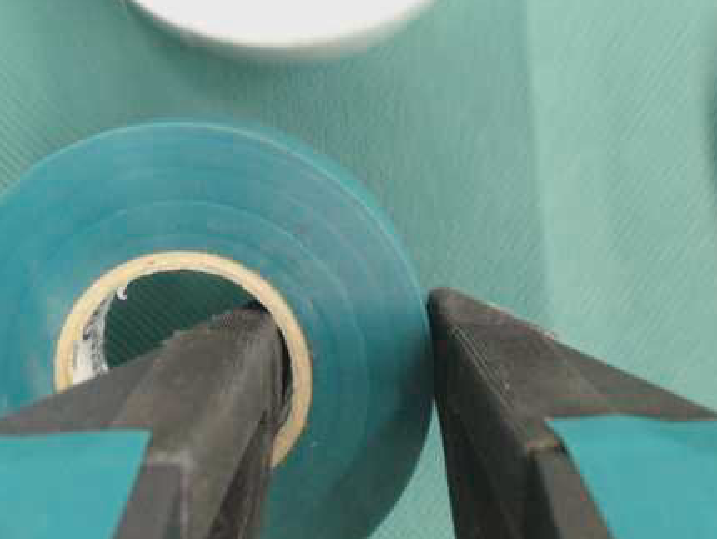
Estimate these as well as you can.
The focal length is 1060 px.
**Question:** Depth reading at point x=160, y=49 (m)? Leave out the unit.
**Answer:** 0.181

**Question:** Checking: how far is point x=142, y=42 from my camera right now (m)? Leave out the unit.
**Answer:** 0.180

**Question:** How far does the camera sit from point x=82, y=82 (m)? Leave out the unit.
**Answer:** 0.180

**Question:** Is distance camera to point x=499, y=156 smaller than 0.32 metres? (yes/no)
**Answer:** yes

